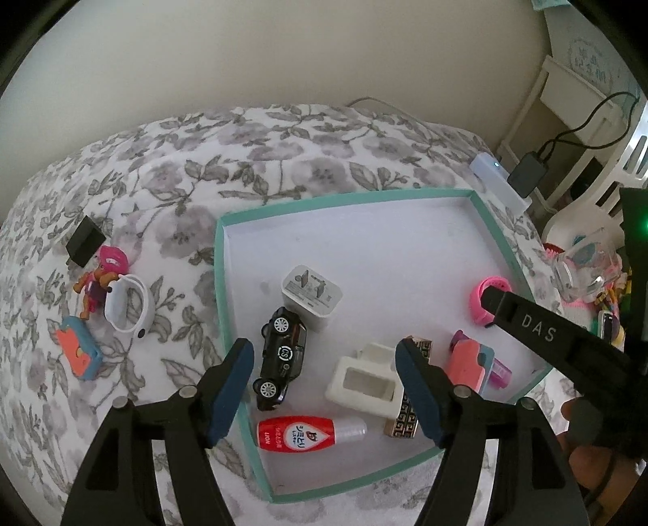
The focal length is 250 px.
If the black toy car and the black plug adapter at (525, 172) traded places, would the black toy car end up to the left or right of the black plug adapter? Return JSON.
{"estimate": "right"}

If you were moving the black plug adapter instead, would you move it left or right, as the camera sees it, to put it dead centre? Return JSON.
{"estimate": "left"}

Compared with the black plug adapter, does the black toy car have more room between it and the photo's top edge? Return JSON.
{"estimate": "yes"}

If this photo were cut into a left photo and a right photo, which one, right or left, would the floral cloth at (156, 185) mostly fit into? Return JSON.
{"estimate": "left"}

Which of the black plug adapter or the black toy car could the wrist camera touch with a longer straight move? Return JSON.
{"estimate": "the black plug adapter"}

